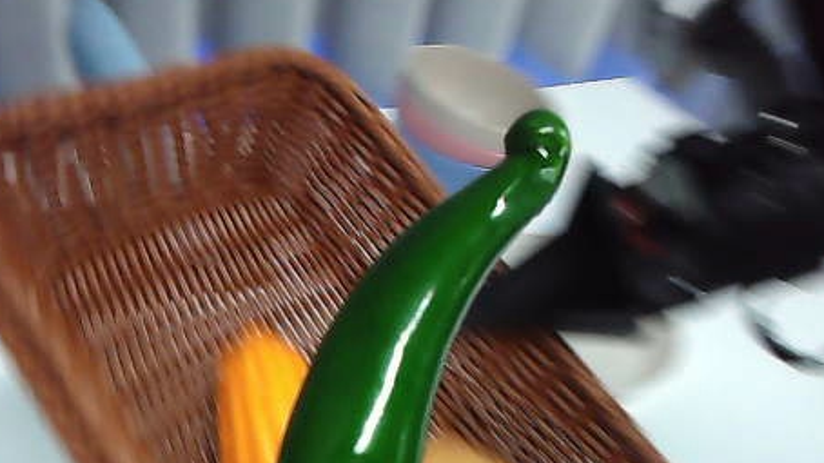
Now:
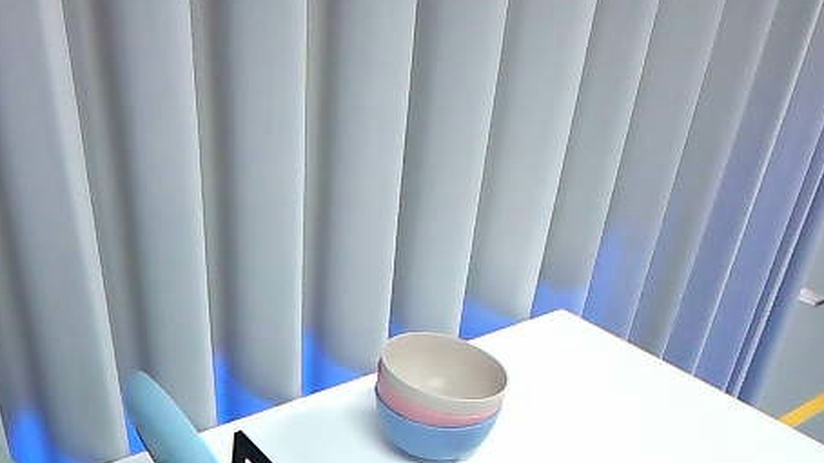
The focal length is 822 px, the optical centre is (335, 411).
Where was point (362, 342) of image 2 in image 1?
[381, 53]
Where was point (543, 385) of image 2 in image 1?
[585, 152]
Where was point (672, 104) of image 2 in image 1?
out of view
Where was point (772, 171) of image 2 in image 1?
out of view
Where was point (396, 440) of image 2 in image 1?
hidden
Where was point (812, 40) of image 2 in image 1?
out of view
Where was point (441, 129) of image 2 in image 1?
out of view
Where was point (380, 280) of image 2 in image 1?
out of view
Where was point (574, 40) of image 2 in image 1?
out of view
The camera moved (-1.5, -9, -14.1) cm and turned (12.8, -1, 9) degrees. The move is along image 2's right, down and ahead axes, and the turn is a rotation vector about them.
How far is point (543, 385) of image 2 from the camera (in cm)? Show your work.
Match in image 1: (585, 152)
Lens distortion: small
Without the rotation = (585, 152) rotated by (-12.8, 1, -9) degrees = (561, 307)
Parallax in y = 307 − 385 = -78 px
Pixels from centre = 307 − 411 = -104 px
Depth = (focal length × move down − pixels from centre × move ahead) / parallax = (822 × (-9) − (-104) × (-14.1)) / (-78) = (-7398 − 1466.4) / (-78) = -8864.4 / (-78) = 113.6 cm
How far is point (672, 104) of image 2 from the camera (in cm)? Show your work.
Match in image 1: out of view, so can't triangulate
Estimated depth ≈ 119.9 cm
